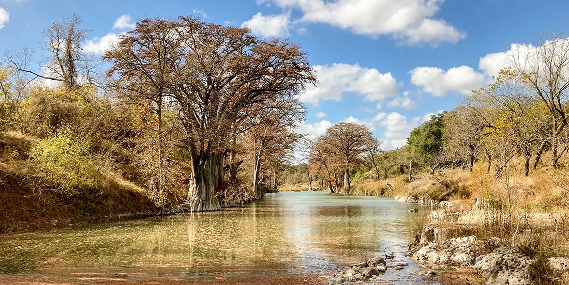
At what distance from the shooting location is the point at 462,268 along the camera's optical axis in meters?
7.58

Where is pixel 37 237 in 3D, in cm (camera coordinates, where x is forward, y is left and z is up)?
(1214, 818, -313)

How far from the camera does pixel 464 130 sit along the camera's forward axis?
30099 millimetres

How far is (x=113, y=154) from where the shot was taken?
23.8 metres

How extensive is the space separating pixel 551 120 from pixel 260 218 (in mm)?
16656

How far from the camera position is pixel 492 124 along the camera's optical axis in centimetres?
2494

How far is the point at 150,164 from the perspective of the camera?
20.0 metres

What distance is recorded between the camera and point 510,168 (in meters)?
17.8

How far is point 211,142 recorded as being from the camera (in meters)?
23.6

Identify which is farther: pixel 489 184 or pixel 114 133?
pixel 114 133

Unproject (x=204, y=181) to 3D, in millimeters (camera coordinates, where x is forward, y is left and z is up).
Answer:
(23680, 5175, -2515)

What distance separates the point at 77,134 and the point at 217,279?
15.8 metres

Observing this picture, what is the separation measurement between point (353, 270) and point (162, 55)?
17695 millimetres

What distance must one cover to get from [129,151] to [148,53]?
25.6 ft

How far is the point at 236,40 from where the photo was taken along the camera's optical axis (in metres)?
23.5

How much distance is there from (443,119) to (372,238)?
39.5 metres

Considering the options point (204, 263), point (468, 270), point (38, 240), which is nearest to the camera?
point (468, 270)

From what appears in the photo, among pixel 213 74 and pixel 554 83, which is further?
pixel 213 74

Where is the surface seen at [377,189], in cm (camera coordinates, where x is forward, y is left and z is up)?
(4568, -1156, -583)

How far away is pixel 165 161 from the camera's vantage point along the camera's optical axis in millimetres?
20230

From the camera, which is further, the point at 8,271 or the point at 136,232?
the point at 136,232

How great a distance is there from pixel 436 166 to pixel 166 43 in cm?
3216

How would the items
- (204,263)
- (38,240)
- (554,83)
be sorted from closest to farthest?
(204,263), (38,240), (554,83)
